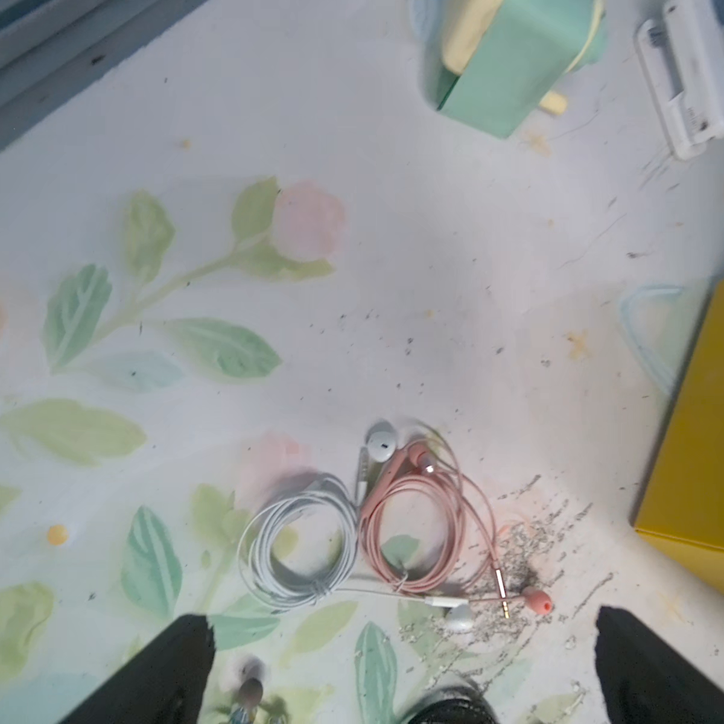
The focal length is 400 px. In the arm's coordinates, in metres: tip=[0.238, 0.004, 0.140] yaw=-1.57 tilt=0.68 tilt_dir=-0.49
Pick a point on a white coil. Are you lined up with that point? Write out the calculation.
White coil: at (298, 545)
Going straight down, the gripper lands at: (315, 519)
Offset right in the picture ≈ -0.008 m
Offset up in the picture ≈ -0.012 m
Picture right, in the arm's axes = (cos(yaw), sin(yaw)) = (cos(-1.57), sin(-1.57)) = (0.001, -1.000)
Picture up, in the arm's axes = (-sin(yaw), cos(yaw)) = (1.000, 0.001)
Move = offset right × picture right + offset up × picture up = -0.008 × (0.001, -1.000) + (-0.012) × (1.000, 0.001) = (-0.012, 0.008) m
New position = tip + move = (0.238, 0.004) + (-0.012, 0.008) = (0.226, 0.012) m
Distance to move = √((-0.012)² + 0.008²) = 0.014 m
Lined up (within 0.02 m)? 0.014 < 0.02, so yes
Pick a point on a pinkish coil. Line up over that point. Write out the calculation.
Pinkish coil: at (418, 533)
Going straight down, the gripper lands at: (315, 519)
Offset right in the picture ≈ 0.059 m
Offset up in the picture ≈ -0.011 m
Picture right, in the arm's axes = (cos(yaw), sin(yaw)) = (cos(-1.57), sin(-1.57)) = (0.001, -1.000)
Picture up, in the arm's axes = (-sin(yaw), cos(yaw)) = (1.000, 0.001)
Move = offset right × picture right + offset up × picture up = 0.059 × (0.001, -1.000) + (-0.011) × (1.000, 0.001) = (-0.011, -0.059) m
New position = tip + move = (0.238, 0.004) + (-0.011, -0.059) = (0.227, -0.055) m
Distance to move = √((-0.011)² + (-0.059)²) = 0.060 m
Already lined up (within 0.02 m)? 0.060 ≥ 0.02, so no
